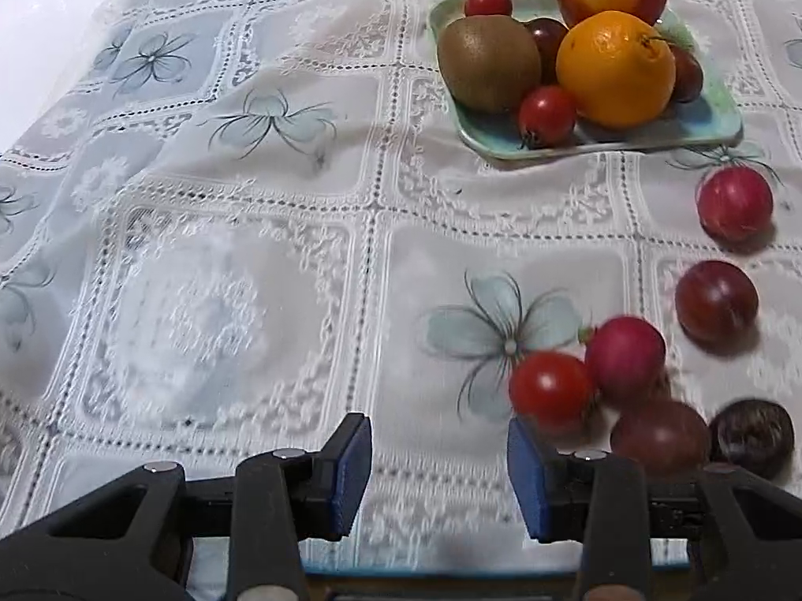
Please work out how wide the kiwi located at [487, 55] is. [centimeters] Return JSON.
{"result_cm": 5.7}
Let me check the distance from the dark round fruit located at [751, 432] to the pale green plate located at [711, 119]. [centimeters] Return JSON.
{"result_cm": 21.8}
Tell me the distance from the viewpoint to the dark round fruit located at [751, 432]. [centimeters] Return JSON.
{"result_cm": 21.7}
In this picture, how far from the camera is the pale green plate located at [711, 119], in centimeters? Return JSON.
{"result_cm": 34.5}
